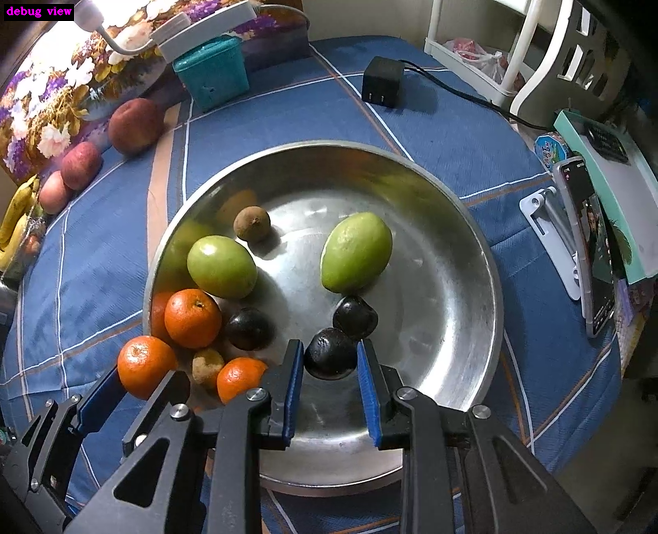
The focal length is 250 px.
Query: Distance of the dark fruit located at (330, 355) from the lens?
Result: 11.6 cm
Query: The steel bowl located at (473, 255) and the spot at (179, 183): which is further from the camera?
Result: the spot at (179, 183)
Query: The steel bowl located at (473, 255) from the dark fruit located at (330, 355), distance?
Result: 11.1 cm
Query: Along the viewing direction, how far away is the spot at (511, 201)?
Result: 18.5 cm
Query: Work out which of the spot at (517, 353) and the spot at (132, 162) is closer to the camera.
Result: the spot at (517, 353)
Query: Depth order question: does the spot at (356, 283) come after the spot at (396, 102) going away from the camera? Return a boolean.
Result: false
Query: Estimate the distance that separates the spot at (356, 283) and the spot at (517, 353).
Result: 14.1 cm
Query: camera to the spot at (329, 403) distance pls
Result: 15.0 cm
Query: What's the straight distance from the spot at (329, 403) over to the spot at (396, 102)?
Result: 30.0 cm
